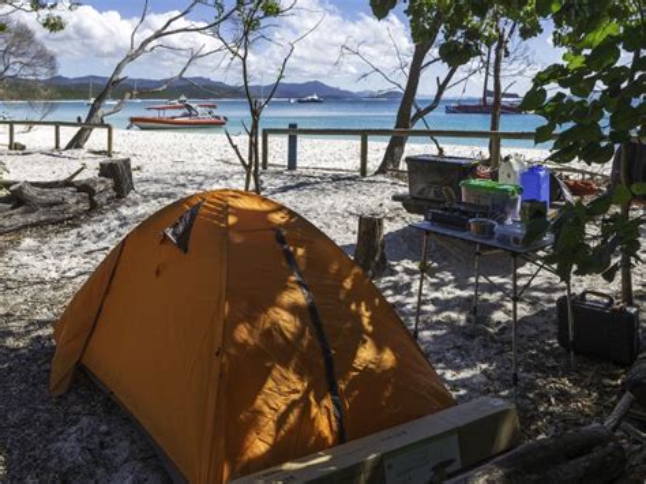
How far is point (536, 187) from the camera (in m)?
6.008
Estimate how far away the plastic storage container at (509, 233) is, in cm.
410.7
